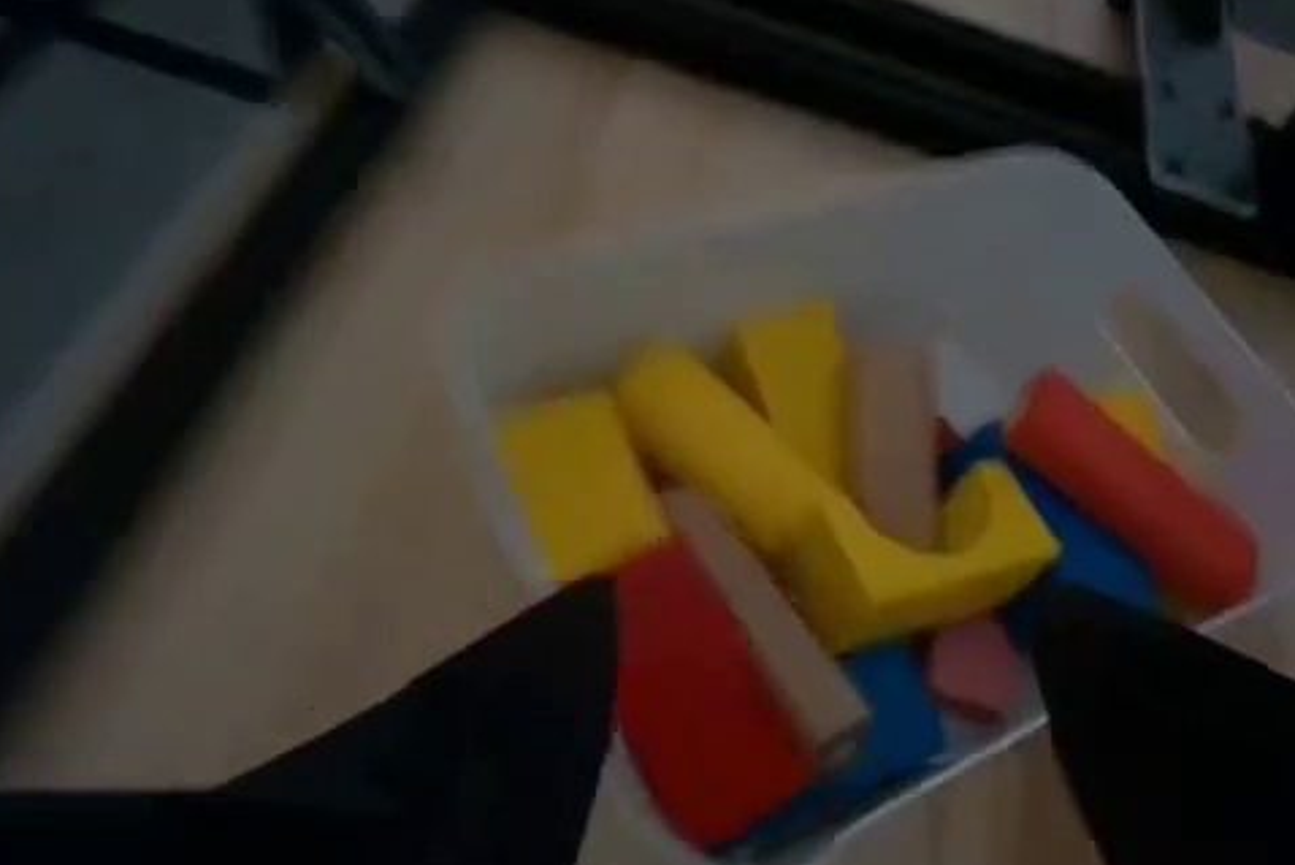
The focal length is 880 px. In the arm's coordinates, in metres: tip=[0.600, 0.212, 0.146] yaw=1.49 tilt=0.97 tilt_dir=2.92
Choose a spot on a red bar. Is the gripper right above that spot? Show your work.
Red bar: pixel (697, 690)
Spot straight below the gripper: (728, 786)
Gap right in the picture ≈ -0.008 m
Gap up in the picture ≈ 0.018 m
Picture right, in the arm's axes = (cos(yaw), sin(yaw)) = (cos(1.49), sin(1.49)) = (0.081, 0.997)
Picture up, in the arm's axes = (-sin(yaw), cos(yaw)) = (-0.997, 0.081)
Move = gap right × picture right + gap up × picture up = -0.008 × (0.081, 0.997) + 0.018 × (-0.997, 0.081) = (-0.019, -0.007) m
Target = tip + move = (0.600, 0.212) + (-0.019, -0.007) = (0.581, 0.205) m
Distance to move = √((-0.019)² + (-0.007)²) = 0.02025 m
Lined up (within 0.02 m)? 0.02025 ≥ 0.02, so no
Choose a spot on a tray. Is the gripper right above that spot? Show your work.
Tray: pixel (1182, 380)
Spot straight below the gripper: (728, 786)
Gap right in the picture ≈ 0.131 m
Gap up in the picture ≈ 0.120 m
Picture right, in the arm's axes = (cos(yaw), sin(yaw)) = (cos(1.49), sin(1.49)) = (0.081, 0.997)
Picture up, in the arm's axes = (-sin(yaw), cos(yaw)) = (-0.997, 0.081)
Move = gap right × picture right + gap up × picture up = 0.131 × (0.081, 0.997) + 0.120 × (-0.997, 0.081) = (-0.109, 0.140) m
Target = tip + move = (0.600, 0.212) + (-0.109, 0.140) = (0.491, 0.352) m
Distance to move = √((-0.109)² + 0.140²) = 0.177 m
Lined up (within 0.02 m)? 0.177 ≥ 0.02, so no
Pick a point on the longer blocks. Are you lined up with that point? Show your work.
Longer blocks: pixel (803, 519)
Spot straight below the gripper: (728, 786)
Gap right in the picture ≈ 0.015 m
Gap up in the picture ≈ 0.060 m
Picture right, in the arm's axes = (cos(yaw), sin(yaw)) = (cos(1.49), sin(1.49)) = (0.081, 0.997)
Picture up, in the arm's axes = (-sin(yaw), cos(yaw)) = (-0.997, 0.081)
Move = gap right × picture right + gap up × picture up = 0.015 × (0.081, 0.997) + 0.060 × (-0.997, 0.081) = (-0.059, 0.020) m
Target = tip + move = (0.600, 0.212) + (-0.059, 0.020) = (0.541, 0.232) m
Distance to move = √((-0.059)² + 0.020²) = 0.062 m
Lined up (within 0.02 m)? 0.062 ≥ 0.02, so no
